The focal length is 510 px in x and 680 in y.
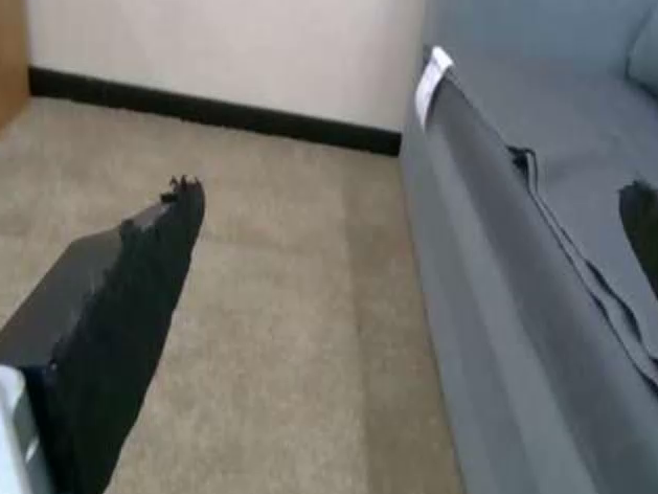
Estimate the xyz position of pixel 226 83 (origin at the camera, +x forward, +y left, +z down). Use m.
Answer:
(1.150, 0.226, -0.276)

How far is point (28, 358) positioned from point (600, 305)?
1.312 ft

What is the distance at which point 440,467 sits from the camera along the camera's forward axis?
0.653 m

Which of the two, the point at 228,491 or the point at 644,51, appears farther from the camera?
the point at 644,51

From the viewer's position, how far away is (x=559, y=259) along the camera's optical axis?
0.429 m

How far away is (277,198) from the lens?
1023 millimetres

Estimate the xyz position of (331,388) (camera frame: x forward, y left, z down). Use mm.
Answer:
(715, -5, 145)

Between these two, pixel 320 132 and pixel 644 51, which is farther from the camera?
pixel 320 132

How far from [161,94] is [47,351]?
1156 mm

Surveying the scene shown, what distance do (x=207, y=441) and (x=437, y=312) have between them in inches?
13.19

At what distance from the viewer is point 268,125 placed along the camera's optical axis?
3.893 feet

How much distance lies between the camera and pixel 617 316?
0.366 metres

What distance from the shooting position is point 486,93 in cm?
67.3

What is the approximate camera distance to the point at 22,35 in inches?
42.23

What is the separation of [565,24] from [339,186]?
20.18 inches

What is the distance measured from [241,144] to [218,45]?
16.8cm

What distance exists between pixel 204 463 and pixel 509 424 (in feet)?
1.136

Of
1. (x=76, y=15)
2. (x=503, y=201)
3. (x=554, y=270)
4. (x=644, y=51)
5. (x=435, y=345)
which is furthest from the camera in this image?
(x=76, y=15)

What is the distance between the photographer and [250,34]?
110.8 centimetres

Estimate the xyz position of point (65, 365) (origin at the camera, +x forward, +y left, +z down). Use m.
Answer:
(0.076, 0.037, 0.012)

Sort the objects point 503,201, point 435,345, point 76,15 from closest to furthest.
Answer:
point 503,201 < point 435,345 < point 76,15

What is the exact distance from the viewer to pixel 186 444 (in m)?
0.628

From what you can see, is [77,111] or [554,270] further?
[77,111]
